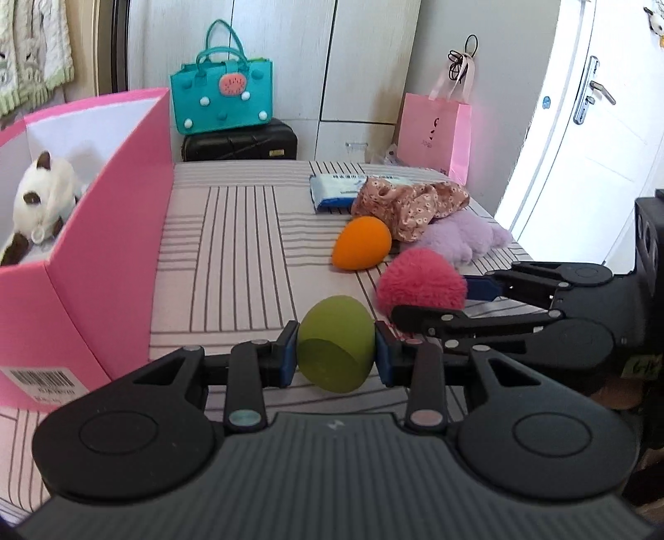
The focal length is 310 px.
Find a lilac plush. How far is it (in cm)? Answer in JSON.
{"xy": [462, 237], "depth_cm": 25.5}
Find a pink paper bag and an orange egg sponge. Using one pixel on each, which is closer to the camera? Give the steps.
Pink paper bag: pixel (434, 133), depth ~ 89.6 cm
Orange egg sponge: pixel (363, 244), depth ~ 23.7 cm
Compare the depths: 23.7 < 89.6
Answer: orange egg sponge
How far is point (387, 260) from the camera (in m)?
0.267
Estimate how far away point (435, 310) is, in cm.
17.7
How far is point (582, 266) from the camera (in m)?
0.171
